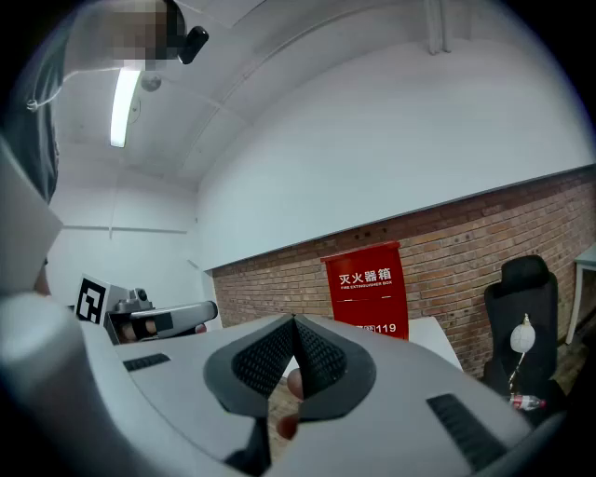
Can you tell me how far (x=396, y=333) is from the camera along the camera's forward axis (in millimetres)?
466

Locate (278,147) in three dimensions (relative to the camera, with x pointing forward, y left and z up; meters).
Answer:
(1.236, 0.194, 0.915)

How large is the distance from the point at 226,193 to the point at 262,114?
115.9cm

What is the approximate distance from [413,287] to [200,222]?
2909mm

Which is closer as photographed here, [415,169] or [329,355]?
[329,355]

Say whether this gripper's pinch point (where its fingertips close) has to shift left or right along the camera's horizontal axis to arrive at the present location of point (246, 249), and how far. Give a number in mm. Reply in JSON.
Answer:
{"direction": "left", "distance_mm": 542}

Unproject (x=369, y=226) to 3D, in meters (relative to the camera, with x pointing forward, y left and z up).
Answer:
(0.925, -0.495, 0.095)

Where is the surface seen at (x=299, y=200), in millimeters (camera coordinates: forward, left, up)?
(1088, -6, 313)

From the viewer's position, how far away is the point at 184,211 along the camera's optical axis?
6.989 feet

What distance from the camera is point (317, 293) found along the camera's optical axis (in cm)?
112.6

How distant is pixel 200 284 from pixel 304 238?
2072mm

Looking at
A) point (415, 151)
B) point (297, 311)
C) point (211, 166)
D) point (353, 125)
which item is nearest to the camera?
point (415, 151)

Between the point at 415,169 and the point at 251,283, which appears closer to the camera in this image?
the point at 415,169

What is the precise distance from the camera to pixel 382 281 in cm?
52.5

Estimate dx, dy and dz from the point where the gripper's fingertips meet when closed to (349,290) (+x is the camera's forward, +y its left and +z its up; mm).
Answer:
(494, -239, -173)

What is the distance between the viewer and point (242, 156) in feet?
5.155

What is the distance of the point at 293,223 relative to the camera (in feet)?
3.647

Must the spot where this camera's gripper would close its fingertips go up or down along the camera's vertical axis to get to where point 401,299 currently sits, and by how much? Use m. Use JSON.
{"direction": "down", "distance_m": 0.187}

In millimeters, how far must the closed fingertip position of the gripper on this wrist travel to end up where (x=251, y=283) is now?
1631

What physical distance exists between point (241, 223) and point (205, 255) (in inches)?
43.58

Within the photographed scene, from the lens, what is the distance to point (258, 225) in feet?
4.371

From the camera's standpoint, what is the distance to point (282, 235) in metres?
1.166

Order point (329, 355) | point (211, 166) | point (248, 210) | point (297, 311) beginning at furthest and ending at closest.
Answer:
point (211, 166) > point (248, 210) > point (297, 311) > point (329, 355)

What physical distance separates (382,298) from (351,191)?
0.668 metres

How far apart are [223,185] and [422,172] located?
7.018 ft

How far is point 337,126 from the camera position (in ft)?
3.000
